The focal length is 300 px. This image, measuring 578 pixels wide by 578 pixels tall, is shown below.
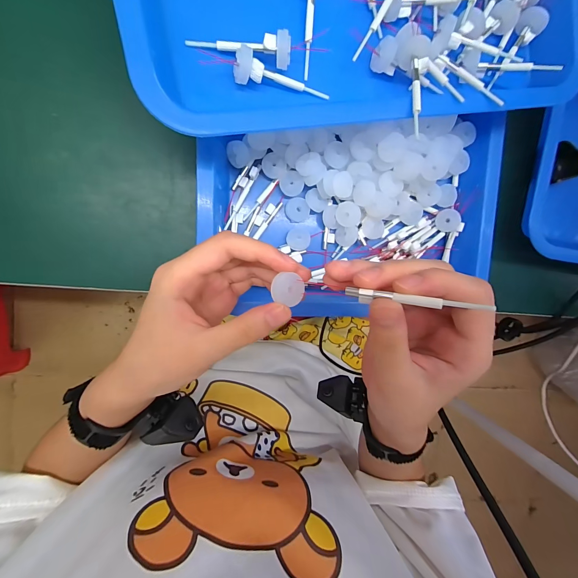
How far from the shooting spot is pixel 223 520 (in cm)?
23.4

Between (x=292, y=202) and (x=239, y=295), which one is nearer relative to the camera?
(x=239, y=295)

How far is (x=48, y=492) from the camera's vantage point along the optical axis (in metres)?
0.251

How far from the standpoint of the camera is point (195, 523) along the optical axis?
0.741ft

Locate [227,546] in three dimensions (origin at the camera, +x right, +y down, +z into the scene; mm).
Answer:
(-45, 188, 219)

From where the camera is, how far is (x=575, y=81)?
0.230 metres

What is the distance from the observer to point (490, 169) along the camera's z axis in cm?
27.0

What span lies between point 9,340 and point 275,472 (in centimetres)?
101.8

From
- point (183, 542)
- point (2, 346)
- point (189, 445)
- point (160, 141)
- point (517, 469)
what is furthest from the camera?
point (517, 469)

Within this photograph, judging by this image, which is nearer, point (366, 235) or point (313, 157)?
point (313, 157)

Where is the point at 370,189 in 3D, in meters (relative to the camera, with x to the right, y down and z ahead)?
(0.067, -0.082, 0.247)

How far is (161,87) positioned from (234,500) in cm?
30.4

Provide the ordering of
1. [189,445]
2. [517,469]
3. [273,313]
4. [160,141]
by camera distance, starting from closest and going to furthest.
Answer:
[273,313], [160,141], [189,445], [517,469]

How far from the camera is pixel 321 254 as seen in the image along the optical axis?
0.280m

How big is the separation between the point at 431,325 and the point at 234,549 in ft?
0.699

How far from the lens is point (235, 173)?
0.258 meters

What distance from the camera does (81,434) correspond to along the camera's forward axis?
22.6cm

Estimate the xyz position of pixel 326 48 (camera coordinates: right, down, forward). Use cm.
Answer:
(2.7, -17.0, 21.2)

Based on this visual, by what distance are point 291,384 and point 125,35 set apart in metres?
0.398

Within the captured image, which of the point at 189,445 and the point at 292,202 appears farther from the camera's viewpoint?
the point at 189,445

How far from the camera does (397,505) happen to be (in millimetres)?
301

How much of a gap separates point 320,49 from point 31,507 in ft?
1.358

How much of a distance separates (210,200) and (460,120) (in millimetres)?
237
